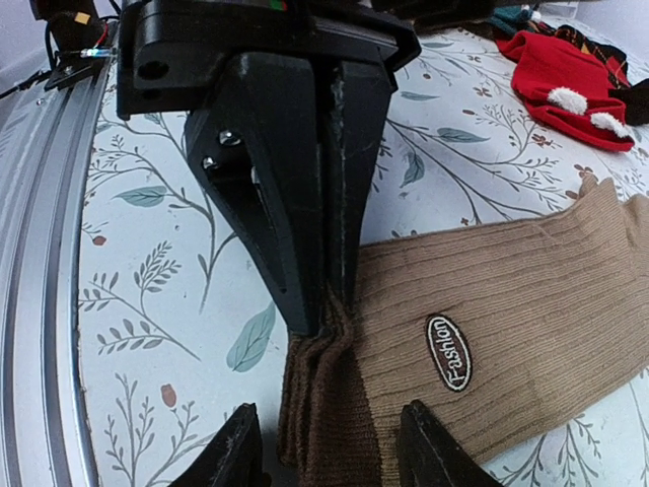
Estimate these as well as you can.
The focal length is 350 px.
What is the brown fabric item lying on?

A white leaf-patterned surface

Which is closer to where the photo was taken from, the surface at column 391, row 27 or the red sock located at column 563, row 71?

surface at column 391, row 27

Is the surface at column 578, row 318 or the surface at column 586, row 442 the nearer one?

surface at column 586, row 442

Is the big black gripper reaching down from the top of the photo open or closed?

It is closed, pinching the fabric between its jaws.

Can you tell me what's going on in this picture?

A black robot gripper is pinching the end of a brown sock-like piece of fabric on a leaf-patterned surface, with a red fabric item with white pom-poms in the background and two black fingertips at the bottom edge.

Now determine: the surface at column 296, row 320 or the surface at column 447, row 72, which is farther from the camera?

surface at column 447, row 72

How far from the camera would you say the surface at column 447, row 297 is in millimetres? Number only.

117

